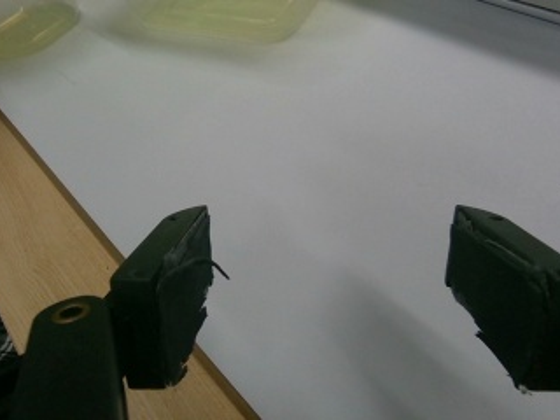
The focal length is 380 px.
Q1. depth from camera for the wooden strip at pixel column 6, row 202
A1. Maybe 22.9 cm.

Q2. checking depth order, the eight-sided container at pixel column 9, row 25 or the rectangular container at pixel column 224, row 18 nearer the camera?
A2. The nearer one is the rectangular container.

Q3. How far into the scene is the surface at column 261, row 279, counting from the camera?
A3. Approximately 15.6 cm.

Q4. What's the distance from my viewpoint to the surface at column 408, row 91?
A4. That's 19.8 cm.

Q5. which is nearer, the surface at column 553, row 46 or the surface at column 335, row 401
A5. The surface at column 335, row 401 is closer.

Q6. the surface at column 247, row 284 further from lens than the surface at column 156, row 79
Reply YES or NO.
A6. NO.

